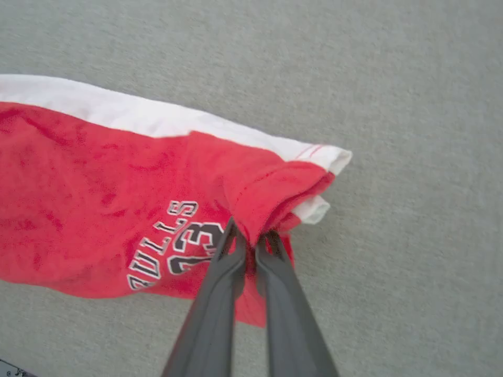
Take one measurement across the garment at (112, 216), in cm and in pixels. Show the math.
True span ≈ 14.4 cm
Opposite edges: (96, 297), (138, 97)
Span in the image = √((138 - 96)² + (297 - 97)²) = 204 px
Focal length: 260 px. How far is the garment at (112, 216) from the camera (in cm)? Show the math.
Distance from the camera = focal length · true span / span in the image = 260 · 14.4 / 204 = 18.4 cm
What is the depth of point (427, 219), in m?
0.17
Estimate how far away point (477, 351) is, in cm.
16.0
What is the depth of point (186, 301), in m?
0.18
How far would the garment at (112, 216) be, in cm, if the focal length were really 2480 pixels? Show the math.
Distance from the camera = focal length · true span / span in the image = 2480 · 14.4 / 204 = 175.1 cm
